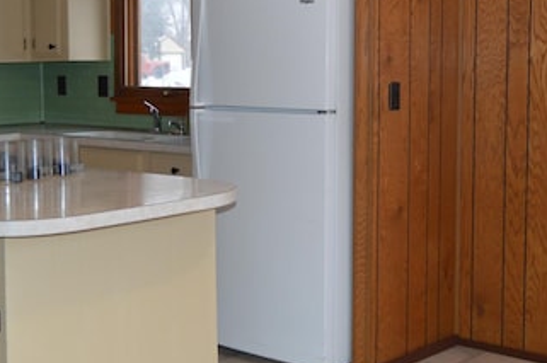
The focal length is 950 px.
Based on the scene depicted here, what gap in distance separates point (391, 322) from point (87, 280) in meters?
1.68

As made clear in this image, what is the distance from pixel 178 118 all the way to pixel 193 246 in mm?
2451

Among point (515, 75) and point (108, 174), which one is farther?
point (515, 75)

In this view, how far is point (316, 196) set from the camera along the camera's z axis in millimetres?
3894

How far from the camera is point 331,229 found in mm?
3901

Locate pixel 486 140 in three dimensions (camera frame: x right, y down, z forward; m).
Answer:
(0.95, -0.18, 4.30)

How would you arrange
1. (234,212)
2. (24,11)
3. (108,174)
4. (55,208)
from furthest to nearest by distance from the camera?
(24,11) → (234,212) → (108,174) → (55,208)

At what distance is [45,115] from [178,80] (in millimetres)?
1246

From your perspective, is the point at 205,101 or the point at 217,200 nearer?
the point at 217,200

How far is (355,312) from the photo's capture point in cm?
398

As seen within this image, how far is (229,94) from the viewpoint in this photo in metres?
4.11

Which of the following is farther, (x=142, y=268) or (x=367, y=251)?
(x=367, y=251)

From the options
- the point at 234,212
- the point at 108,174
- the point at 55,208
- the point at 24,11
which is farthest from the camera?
the point at 24,11

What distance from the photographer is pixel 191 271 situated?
3.12 meters

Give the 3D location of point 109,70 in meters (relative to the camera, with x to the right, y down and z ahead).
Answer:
(-1.03, -0.69, 5.90)

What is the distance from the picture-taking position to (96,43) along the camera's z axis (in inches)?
227

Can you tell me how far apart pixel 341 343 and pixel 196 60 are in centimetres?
137

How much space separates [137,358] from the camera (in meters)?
2.97

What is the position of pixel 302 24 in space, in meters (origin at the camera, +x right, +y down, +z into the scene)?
(0.12, -0.63, 3.84)

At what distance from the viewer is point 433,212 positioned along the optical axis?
4.27 m

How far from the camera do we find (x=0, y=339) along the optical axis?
8.53ft

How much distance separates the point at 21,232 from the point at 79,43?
135 inches

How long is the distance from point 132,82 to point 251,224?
6.70 ft
